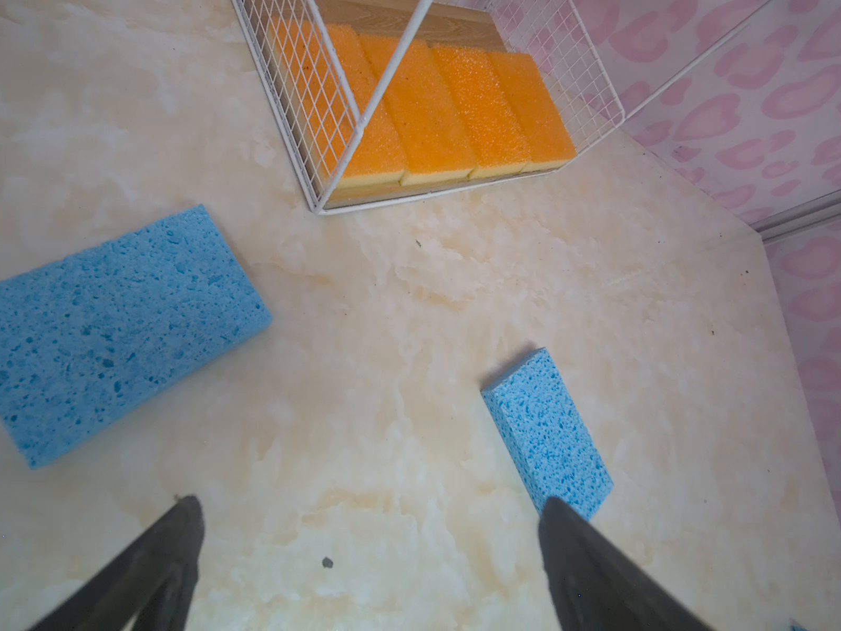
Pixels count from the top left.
Query: Suppose a calibration error shifted a marker from the orange sponge at (526, 93) to the blue sponge at (84, 334). In which direction is the shift, right or left?
A. right
B. left
Result: B
Query: If the camera image were accidentally flipped horizontally twice, which side of the gripper would the blue sponge at (84, 334) be on, right or left?
A. right
B. left
Result: B
